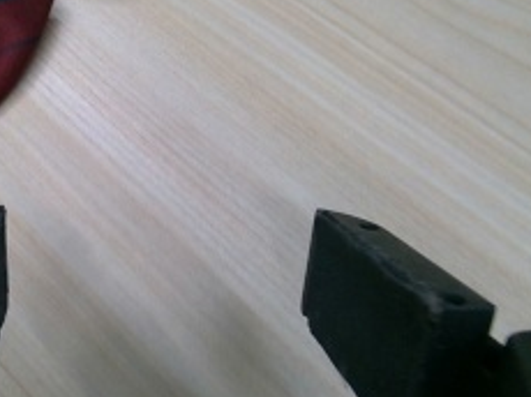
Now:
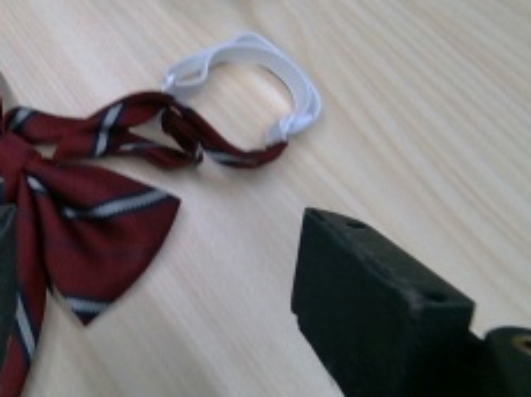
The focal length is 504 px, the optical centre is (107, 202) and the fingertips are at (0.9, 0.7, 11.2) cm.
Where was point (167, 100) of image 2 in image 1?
out of view
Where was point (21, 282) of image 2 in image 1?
out of view
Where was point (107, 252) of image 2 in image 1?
out of view
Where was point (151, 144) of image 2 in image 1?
out of view
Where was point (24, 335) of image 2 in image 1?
out of view
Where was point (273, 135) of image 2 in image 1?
out of view
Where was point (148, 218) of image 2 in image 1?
[17, 8]
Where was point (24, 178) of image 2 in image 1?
out of view
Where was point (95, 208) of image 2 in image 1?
out of view
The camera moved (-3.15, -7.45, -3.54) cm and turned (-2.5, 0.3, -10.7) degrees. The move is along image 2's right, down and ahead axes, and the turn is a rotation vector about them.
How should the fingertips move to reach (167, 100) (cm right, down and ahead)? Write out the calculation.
In image 1: out of view, so can't triangulate
Depth ≈ 18.8 cm
Right of the camera = (x - centre x) * depth / focal length = (167 - 107) * 18.8 / 504 = 2.2 cm
Down from the camera = (y - centre y) * depth / focal length = (100 - 202) * 18.8 / 504 = -3.8 cm
Offset = (right, down, depth) - fingertips = (2.2, -3.8, 18.8) - (0.9, 0.7, 11.2) = (1.3, -4.5, 7.6) cm
If I closed now, would that point be between the fingertips? no
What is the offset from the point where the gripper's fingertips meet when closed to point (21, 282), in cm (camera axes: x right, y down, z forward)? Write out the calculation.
In image 1: out of view, so can't triangulate
Depth ≈ 17.5 cm
Right of the camera = (x - centre x) * depth / focal length = (21 - 107) * 17.5 / 504 = -3.0 cm
Down from the camera = (y - centre y) * depth / focal length = (282 - 202) * 17.5 / 504 = 2.8 cm
Offset = (right, down, depth) - fingertips = (-3.0, 2.8, 17.5) - (0.9, 0.7, 11.2) = (-3.9, 2.1, 6.3) cm
If I closed now, would that point be between the fingertips? no
